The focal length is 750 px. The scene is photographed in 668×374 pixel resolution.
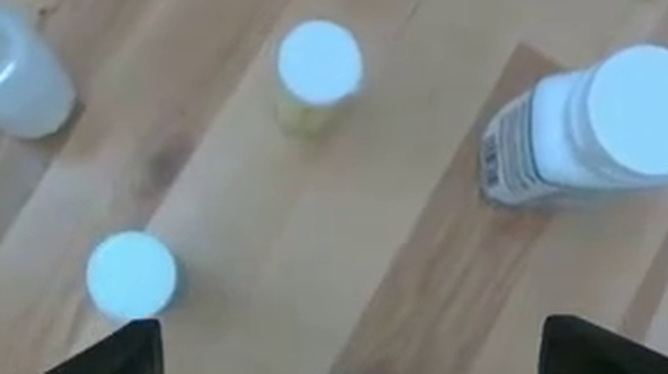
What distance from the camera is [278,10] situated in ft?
0.982

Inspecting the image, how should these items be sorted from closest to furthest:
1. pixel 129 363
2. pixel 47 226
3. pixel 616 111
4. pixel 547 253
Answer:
pixel 129 363 < pixel 616 111 < pixel 47 226 < pixel 547 253

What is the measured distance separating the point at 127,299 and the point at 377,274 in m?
0.108

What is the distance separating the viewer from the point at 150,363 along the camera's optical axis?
0.093 metres

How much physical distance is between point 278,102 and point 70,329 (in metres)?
0.115

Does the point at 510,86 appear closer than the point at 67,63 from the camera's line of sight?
No

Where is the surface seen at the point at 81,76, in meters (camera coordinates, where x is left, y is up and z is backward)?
(0.098, 0.043, -0.285)

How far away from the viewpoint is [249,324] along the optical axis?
0.916 ft

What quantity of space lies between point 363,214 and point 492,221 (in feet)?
0.169

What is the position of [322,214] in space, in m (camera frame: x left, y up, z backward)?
(0.005, -0.011, -0.289)

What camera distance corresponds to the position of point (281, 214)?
0.287 metres

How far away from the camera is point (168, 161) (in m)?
0.284

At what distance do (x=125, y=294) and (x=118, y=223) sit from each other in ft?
0.228

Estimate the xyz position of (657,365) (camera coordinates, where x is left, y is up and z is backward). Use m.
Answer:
(-0.038, -0.021, -0.088)

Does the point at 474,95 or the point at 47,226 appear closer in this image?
the point at 47,226

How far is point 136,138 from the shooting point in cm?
28.4

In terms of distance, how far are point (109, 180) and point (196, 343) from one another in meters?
0.070

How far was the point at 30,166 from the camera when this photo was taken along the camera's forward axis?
277 millimetres

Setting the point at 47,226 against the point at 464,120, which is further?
the point at 464,120

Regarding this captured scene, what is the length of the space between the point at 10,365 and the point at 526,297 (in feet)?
0.653

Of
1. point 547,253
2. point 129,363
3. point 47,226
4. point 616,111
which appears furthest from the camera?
point 547,253

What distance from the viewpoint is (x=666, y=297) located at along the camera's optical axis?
30.4 centimetres

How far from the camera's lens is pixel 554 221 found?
30.2 cm
